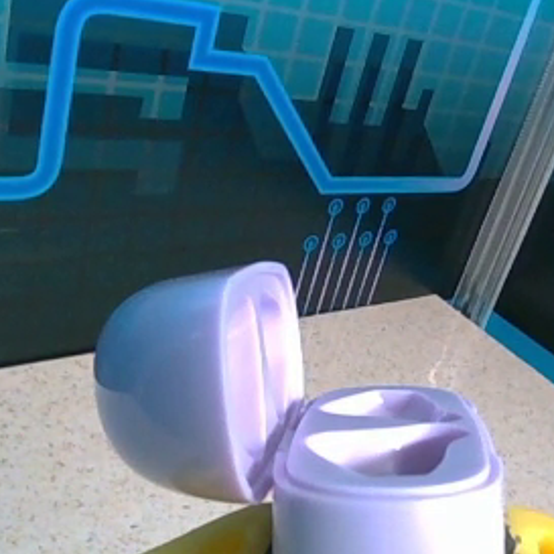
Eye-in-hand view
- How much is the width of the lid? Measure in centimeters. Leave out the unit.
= 2.4
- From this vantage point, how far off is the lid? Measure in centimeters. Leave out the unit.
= 7.6
